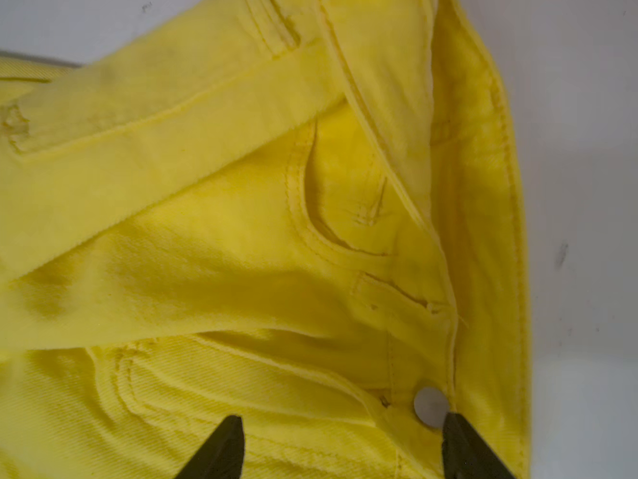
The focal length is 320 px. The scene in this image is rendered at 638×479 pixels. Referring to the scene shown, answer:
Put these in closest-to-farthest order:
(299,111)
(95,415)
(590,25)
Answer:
(299,111) → (95,415) → (590,25)

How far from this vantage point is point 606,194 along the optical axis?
0.521 ft

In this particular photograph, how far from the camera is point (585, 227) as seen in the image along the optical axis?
158mm

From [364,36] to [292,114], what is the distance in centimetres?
3.6

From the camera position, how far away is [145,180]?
5.20 inches

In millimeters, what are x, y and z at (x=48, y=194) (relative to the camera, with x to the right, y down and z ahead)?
(-106, -16, 137)

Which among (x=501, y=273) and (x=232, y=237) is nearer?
(x=501, y=273)

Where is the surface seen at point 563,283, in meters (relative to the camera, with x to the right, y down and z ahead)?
(0.125, 0.021, 0.156)

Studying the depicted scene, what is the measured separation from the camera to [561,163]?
165mm

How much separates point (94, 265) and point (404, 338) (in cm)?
14.1

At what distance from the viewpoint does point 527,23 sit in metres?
0.18

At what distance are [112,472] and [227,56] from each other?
6.43 inches

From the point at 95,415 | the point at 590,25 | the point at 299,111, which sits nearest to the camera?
the point at 299,111

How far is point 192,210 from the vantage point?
0.505ft

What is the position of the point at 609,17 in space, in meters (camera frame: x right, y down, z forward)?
(0.162, -0.116, 0.172)

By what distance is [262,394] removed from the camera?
0.13 m

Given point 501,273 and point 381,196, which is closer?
point 501,273

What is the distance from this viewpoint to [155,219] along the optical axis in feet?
0.50

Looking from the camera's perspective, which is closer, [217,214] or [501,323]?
[501,323]

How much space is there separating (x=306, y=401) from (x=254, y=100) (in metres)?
0.11

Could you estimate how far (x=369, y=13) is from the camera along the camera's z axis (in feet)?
0.33

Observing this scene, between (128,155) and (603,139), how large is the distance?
228 millimetres

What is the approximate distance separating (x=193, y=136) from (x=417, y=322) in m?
0.12
